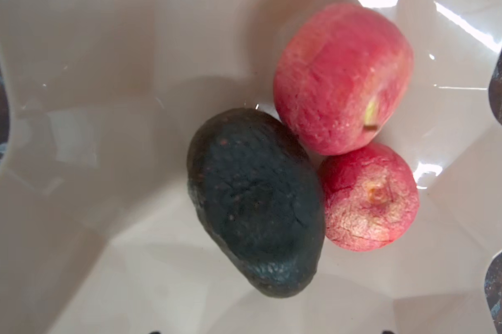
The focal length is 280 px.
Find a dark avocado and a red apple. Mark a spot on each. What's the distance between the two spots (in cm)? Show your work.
Dark avocado: at (254, 189), depth ≈ 11.1 cm
Red apple: at (345, 64), depth ≈ 10.5 cm
Offset in the image plane ≈ 5.6 cm
Depth offset = 11.1 − 10.5 = 0.6 cm
Straight-line distance = √(offset in the image plane² + depth offset²) = √(5.6² + 0.6²) = 5.6 cm
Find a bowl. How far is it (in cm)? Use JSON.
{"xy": [141, 35], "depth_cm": 10.7}
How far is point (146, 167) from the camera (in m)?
0.129
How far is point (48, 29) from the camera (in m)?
0.085
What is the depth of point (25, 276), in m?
0.095
